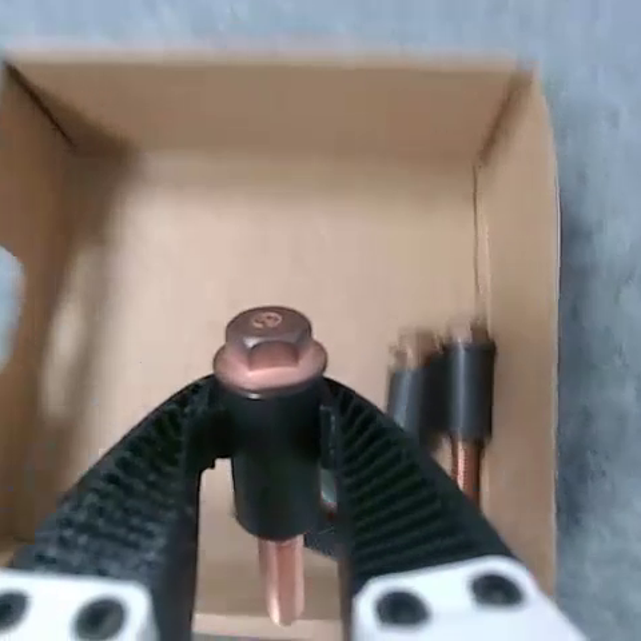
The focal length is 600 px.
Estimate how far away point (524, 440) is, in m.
0.20
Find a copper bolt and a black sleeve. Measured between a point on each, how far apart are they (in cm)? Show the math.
Copper bolt: pixel (270, 345), depth ≈ 11.5 cm
Black sleeve: pixel (270, 461), depth ≈ 12.2 cm
Gap in the image plane ≈ 2.4 cm
Depth gap = 12.2 - 11.5 = 0.7 cm
Total distance = √(gap in the image plane² + depth gap²) = √(2.4² + 0.7²) = 2.5 cm
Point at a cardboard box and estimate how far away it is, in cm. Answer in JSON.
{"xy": [266, 255], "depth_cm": 24.3}
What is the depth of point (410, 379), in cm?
22.5
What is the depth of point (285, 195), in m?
0.25
